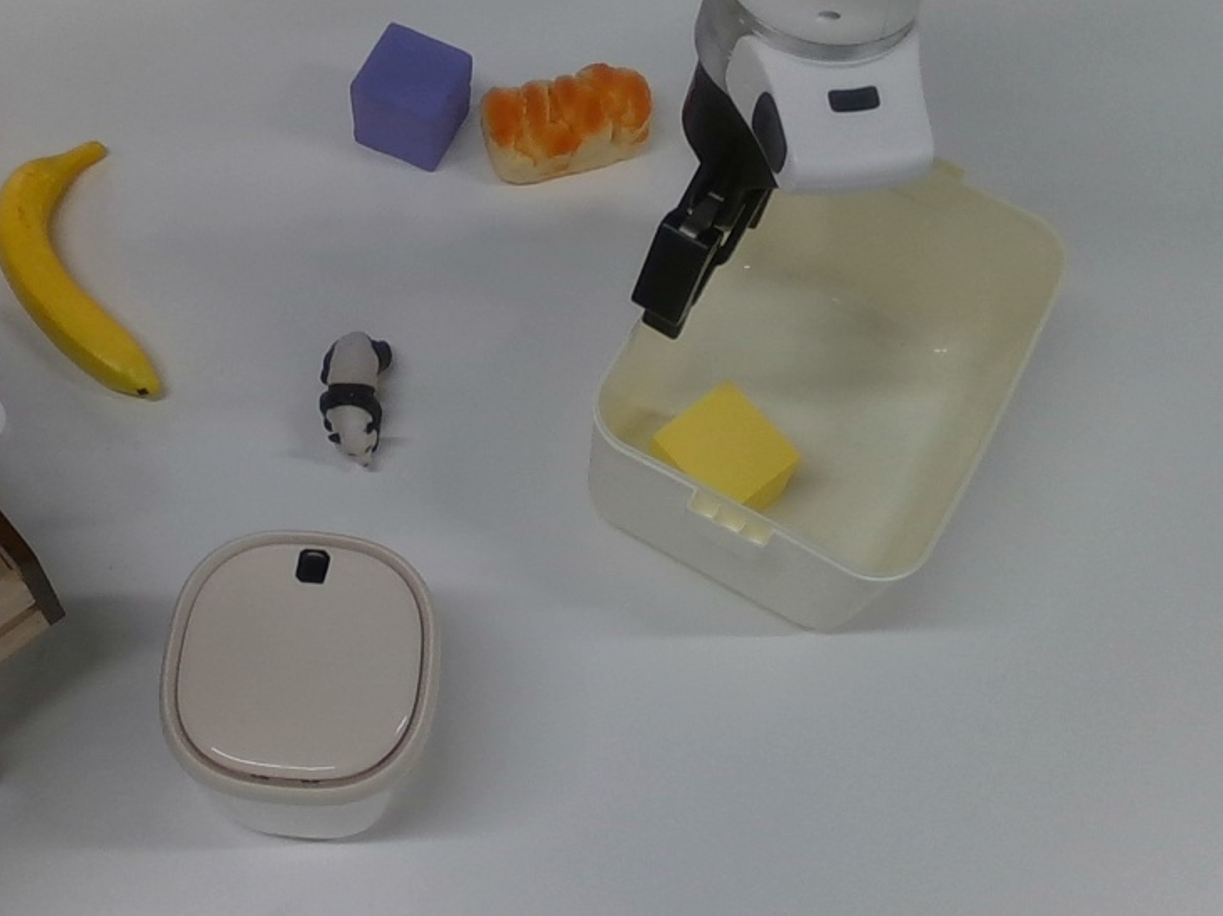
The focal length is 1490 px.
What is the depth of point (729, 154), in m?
0.684
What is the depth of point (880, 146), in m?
0.610
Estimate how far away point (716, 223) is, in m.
0.719
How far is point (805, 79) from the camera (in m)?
0.612
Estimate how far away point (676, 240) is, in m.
0.702
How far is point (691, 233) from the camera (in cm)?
69.8
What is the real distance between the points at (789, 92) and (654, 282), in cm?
15.2
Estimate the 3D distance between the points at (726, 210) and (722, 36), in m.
0.100
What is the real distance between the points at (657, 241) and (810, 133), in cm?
11.7
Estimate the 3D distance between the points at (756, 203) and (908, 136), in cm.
12.0
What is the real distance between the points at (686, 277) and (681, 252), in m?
0.014
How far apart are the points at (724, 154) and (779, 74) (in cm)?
7.7
